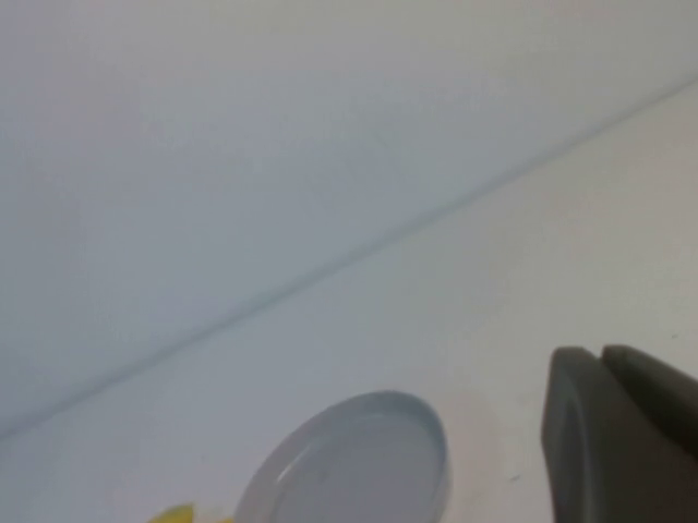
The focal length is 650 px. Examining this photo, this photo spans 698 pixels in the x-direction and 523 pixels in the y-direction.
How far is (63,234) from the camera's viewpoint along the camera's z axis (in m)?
0.780

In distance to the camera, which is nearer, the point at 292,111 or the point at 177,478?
the point at 177,478

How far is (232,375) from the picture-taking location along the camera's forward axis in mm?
718

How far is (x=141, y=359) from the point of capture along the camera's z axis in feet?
2.845

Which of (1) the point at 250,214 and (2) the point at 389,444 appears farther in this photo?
(1) the point at 250,214

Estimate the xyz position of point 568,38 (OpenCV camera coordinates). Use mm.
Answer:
(246, -248, 711)

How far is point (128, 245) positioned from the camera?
79.0cm

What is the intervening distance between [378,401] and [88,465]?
378mm

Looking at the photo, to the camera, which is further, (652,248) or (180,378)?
(180,378)

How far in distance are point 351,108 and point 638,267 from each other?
355 mm

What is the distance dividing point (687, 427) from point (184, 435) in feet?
2.049

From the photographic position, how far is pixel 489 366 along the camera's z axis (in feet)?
1.646

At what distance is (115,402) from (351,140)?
440 mm

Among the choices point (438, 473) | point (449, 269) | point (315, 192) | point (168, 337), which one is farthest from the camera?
point (168, 337)

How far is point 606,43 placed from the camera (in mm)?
715

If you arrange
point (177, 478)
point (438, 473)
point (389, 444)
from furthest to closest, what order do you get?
point (177, 478) > point (389, 444) > point (438, 473)

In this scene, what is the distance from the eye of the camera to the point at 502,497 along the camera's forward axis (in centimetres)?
39.6

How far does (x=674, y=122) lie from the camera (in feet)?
2.203

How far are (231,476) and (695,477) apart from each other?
521mm

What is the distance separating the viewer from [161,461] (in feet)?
2.104

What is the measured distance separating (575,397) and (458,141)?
0.686m

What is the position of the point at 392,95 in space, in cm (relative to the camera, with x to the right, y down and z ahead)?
(5.8, -19.1, 72.3)

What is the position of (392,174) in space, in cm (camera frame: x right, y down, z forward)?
(6.1, -11.0, 76.6)
